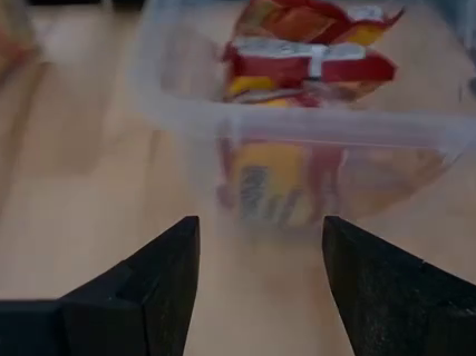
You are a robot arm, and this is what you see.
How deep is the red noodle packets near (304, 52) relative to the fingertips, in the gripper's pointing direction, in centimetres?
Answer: 15.1
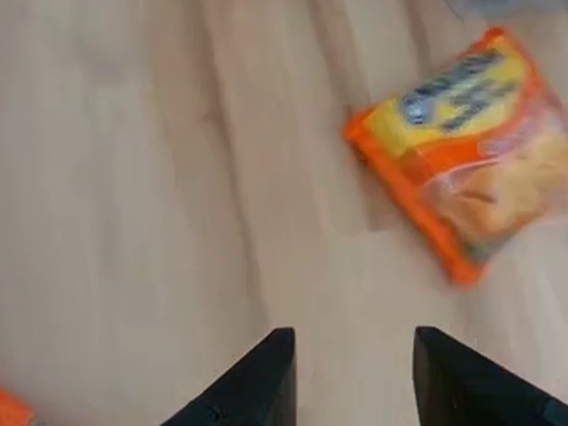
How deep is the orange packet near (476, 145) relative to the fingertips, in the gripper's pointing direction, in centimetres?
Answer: 23.0
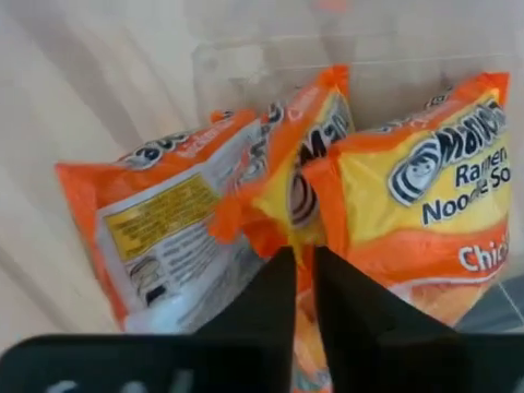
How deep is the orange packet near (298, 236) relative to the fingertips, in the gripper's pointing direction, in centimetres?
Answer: 0.5
